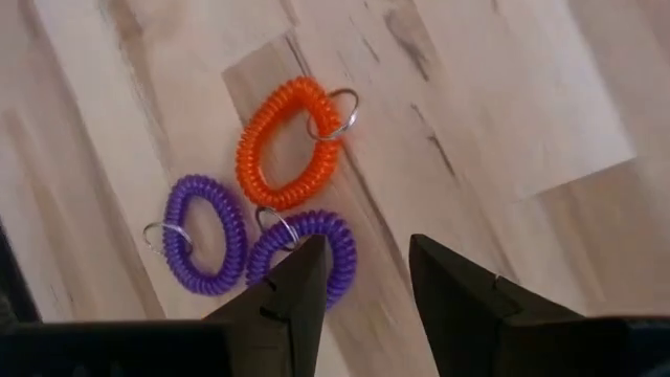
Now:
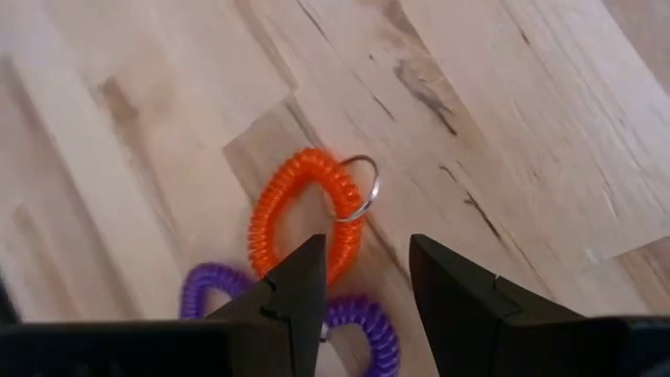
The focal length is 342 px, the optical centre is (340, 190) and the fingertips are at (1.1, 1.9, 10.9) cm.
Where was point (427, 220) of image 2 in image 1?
[394, 153]
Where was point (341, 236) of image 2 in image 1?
[320, 153]
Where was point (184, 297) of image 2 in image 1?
[170, 203]
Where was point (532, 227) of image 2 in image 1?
[478, 165]
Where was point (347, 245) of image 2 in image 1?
[324, 162]
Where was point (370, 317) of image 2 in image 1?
[335, 230]
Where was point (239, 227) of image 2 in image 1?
[229, 143]
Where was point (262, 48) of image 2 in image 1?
out of view
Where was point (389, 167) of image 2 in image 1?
[369, 101]
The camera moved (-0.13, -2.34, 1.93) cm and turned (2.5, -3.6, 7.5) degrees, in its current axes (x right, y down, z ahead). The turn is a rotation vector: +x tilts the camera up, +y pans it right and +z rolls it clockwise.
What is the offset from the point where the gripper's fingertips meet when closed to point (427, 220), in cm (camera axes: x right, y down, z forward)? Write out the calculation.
In image 1: (394, 153)
Lens distortion: small
Corrected for the turn = (394, 153) rotated by (-2.5, 3.6, -7.5) degrees = (412, 159)
Parallax in y = 159 − 220 = -61 px
Pixels from centre = 159 − 190 = -31 px
Depth = (focal length × move down − pixels from centre × move ahead) ÷ parallax = (342 × (-2.34) − (-31) × 1.93) ÷ (-61) = (-800.28 − (-59.83)) ÷ (-61) = -740.45 ÷ (-61) = 12.1 cm
Right of the camera = (x − centre x) × depth ÷ focal length = (427 − 340) × 12.1 ÷ 342 = 3.1 cm
Down from the camera = (y − centre y) × depth ÷ focal length = (220 − 190) × 12.1 ÷ 342 = 1.1 cm
Offset = (right, down, depth) − fingertips = (3.1, 1.1, 12.1) − (1.1, 1.9, 10.9) = (2.0, -0.8, 1.2) cm
Between the fingers? maybe
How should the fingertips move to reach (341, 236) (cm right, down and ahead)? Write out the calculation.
In image 1: (320, 153)
Lens distortion: small
Corrected for the turn = (320, 153) rotated by (-2.5, 3.6, -7.5) degrees = (338, 170)
Parallax in y = 170 − 236 = -66 px
Pixels from centre = 170 − 190 = -20 px
Depth = (focal length × move down − pixels from centre × move ahead) ÷ parallax = (342 × (-2.34) − (-20) × 1.93) ÷ (-66) = (-800.28 − (-38.6)) ÷ (-66) = -761.68 ÷ (-66) = 11.5 cm
Right of the camera = (x − centre x) × depth ÷ focal length = (341 − 340) × 11.5 ÷ 342 = 0.0 cm
Down from the camera = (y − centre y) × depth ÷ focal length = (236 − 190) × 11.5 ÷ 342 = 1.5 cm
Offset = (right, down, depth) − fingertips = (0.0, 1.5, 11.5) − (1.1, 1.9, 10.9) = (-1.1, -0.4, 0.6) cm
Between the fingers? maybe
